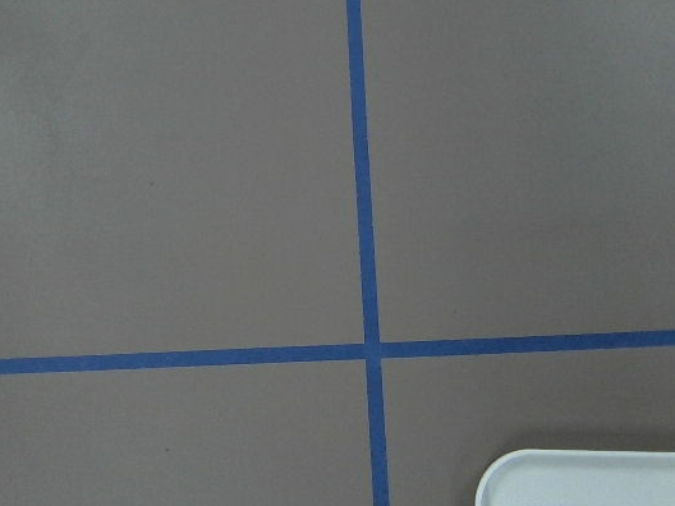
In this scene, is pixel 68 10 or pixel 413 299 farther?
pixel 68 10

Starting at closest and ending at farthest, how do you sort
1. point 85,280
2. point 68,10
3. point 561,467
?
point 561,467 < point 85,280 < point 68,10

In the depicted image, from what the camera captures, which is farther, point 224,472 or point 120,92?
point 120,92

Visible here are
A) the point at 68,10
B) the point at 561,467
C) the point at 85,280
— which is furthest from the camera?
the point at 68,10

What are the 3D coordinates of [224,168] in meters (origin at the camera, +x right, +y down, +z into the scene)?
(-0.077, -0.058, 0.404)

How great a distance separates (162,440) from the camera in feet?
1.245

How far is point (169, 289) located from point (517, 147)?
0.825 feet

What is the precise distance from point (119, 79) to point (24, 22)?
0.281 feet

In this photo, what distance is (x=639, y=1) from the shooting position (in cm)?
41.6

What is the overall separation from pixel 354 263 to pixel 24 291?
0.730 feet

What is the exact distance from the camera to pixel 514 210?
1.300 ft

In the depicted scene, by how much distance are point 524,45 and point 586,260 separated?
15.3 cm

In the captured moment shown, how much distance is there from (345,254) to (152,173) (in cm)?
14.4

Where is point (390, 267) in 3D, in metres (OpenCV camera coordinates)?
(0.035, 0.010, 0.392)

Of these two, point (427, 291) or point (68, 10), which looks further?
point (68, 10)

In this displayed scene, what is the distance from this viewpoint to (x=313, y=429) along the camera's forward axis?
379mm

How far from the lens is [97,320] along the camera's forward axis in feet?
1.283

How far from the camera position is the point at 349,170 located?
0.402 meters

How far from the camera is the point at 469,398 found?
14.96 inches

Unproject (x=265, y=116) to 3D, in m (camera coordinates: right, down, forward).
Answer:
(-0.050, -0.094, 0.408)

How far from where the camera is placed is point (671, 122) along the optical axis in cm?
40.3

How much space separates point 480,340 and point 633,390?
0.099 metres

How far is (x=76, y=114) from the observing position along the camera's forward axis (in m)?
0.411
